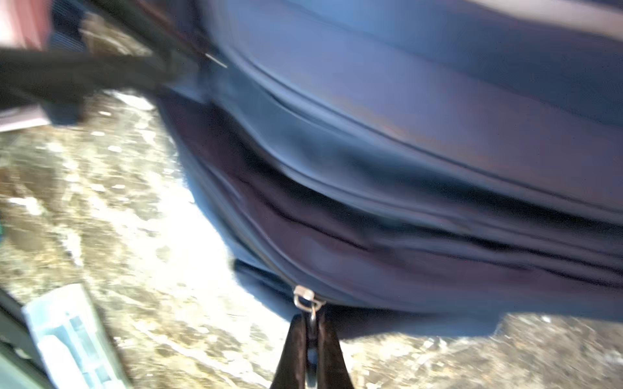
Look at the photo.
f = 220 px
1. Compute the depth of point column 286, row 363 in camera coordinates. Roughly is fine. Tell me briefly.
Close to 65 millimeters.
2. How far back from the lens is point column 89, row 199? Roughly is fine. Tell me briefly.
Close to 174 millimeters.
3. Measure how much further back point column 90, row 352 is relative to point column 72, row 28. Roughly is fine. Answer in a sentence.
The gap is 34 millimeters.
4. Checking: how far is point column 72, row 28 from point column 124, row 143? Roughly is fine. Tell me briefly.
Somewhere around 75 millimeters.
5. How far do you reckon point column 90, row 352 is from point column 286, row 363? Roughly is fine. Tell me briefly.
Roughly 224 millimeters.
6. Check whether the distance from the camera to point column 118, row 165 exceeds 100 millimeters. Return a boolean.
true
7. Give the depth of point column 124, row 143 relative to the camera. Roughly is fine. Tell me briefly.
Approximately 163 millimeters.
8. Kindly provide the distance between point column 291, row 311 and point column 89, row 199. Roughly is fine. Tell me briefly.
Looks like 181 millimeters.
